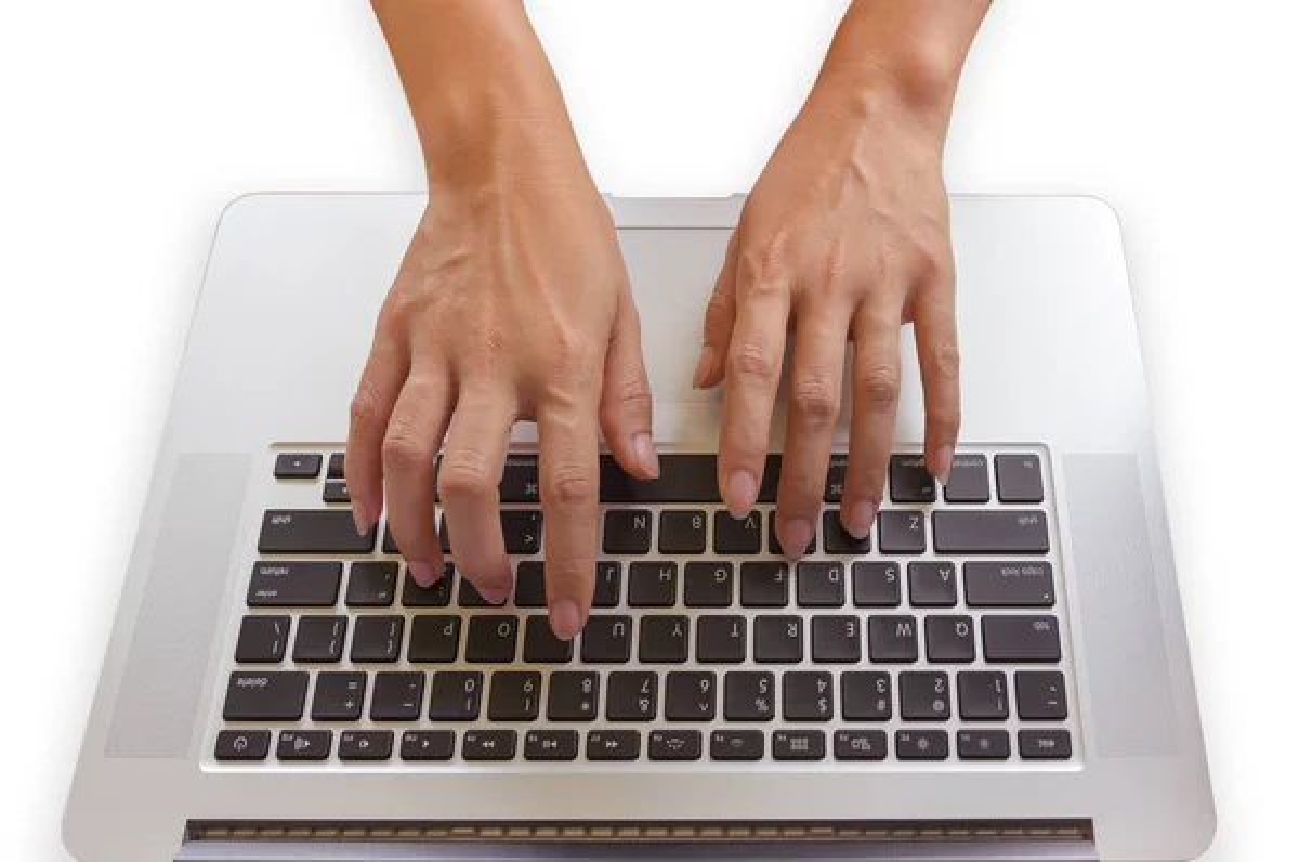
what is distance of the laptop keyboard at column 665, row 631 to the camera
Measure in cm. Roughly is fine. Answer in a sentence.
Looking through the camera, the laptop keyboard at column 665, row 631 is about 55 centimeters away.

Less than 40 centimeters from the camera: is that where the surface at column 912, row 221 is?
No.

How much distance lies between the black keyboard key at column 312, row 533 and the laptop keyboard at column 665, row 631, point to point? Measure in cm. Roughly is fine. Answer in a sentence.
The black keyboard key at column 312, row 533 and the laptop keyboard at column 665, row 631 are 13 centimeters apart.

